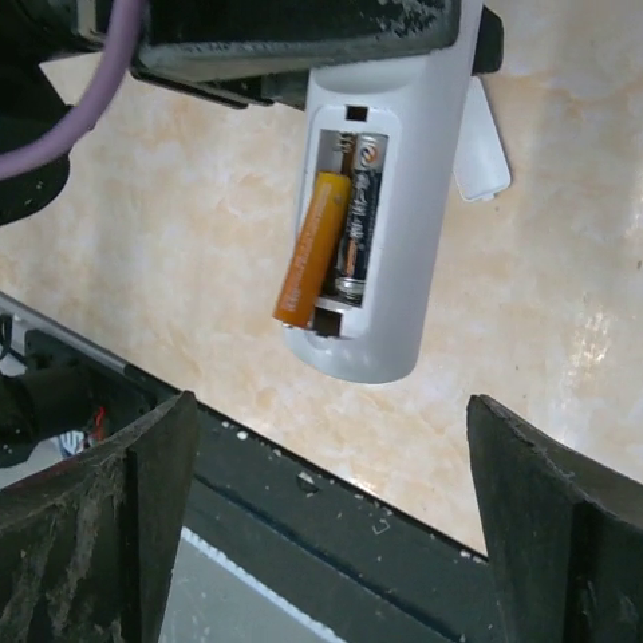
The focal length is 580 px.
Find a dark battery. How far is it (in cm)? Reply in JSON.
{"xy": [369, 154], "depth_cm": 15.1}
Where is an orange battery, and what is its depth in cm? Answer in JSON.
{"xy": [316, 241], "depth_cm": 15.5}
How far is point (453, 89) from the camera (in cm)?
14.5
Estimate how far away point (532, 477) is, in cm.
9.9
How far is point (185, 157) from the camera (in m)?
0.42
